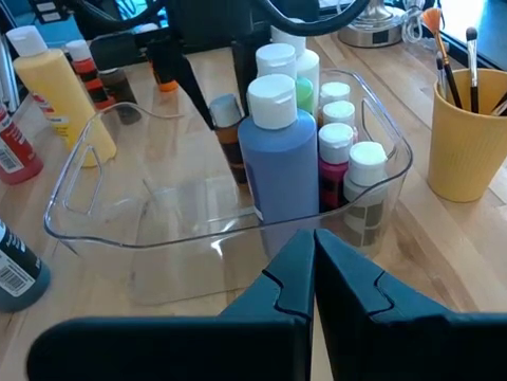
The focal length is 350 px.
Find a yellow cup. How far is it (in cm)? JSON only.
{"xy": [474, 138], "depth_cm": 27.7}
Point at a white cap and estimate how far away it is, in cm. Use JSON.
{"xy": [336, 132], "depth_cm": 26.5}
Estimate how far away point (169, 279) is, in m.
0.306
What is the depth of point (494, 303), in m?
0.262
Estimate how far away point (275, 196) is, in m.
0.228
